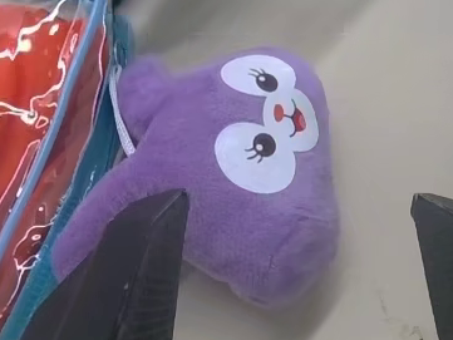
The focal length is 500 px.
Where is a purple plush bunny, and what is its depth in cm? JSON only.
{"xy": [234, 132], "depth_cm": 15.9}
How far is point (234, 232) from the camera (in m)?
0.150
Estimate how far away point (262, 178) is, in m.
0.155
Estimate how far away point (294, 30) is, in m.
0.232
